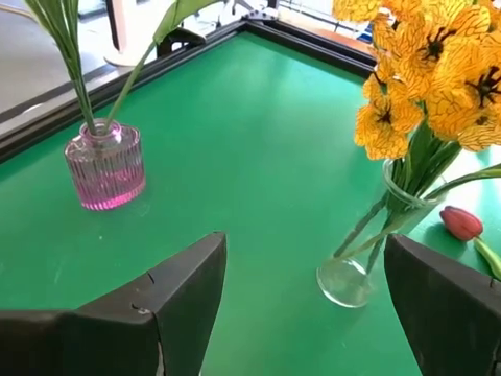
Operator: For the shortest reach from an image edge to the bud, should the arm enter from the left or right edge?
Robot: right
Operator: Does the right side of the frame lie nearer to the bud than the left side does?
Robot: yes
